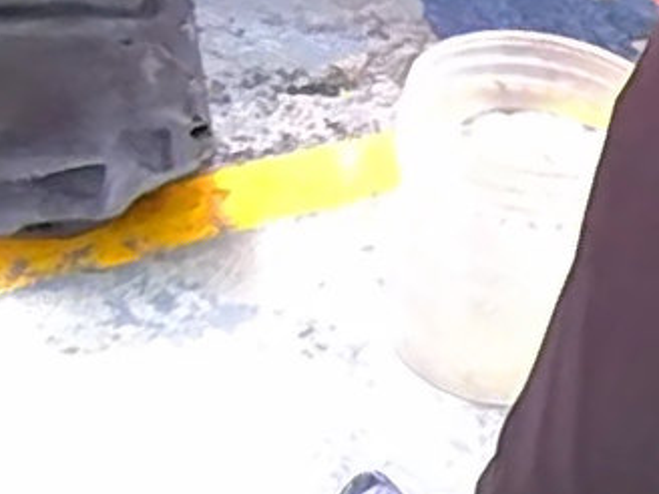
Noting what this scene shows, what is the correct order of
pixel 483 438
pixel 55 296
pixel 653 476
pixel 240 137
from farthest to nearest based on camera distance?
pixel 240 137 > pixel 55 296 > pixel 483 438 > pixel 653 476

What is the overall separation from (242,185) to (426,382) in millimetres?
487

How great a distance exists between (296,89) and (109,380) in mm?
766

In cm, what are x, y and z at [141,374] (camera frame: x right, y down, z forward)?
(-23.7, 16.0, 143.2)

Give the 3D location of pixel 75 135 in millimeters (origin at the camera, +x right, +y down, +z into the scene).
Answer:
(-401, -176, 1778)

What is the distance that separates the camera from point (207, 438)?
1.370m

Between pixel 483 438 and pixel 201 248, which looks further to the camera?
pixel 201 248

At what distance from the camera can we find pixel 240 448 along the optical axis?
1359 millimetres

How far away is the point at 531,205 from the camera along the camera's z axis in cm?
122.2

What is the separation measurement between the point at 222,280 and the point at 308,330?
0.502 feet

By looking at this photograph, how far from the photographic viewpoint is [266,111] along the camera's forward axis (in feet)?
6.324

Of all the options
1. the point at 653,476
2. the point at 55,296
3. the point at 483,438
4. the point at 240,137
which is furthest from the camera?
the point at 240,137

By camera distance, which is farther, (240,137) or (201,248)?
(240,137)

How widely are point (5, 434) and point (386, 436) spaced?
449mm

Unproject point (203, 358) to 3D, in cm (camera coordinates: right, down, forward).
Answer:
(-16.2, 14.3, 146.6)

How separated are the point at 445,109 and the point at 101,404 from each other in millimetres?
563

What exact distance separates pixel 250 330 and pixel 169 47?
2.440 feet

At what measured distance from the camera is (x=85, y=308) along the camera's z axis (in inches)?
58.93

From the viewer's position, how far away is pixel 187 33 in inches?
83.98

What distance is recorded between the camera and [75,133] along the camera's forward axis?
1784 millimetres

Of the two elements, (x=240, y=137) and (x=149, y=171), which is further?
(x=240, y=137)

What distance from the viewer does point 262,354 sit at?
4.873 feet

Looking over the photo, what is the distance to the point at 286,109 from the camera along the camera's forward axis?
1932 millimetres
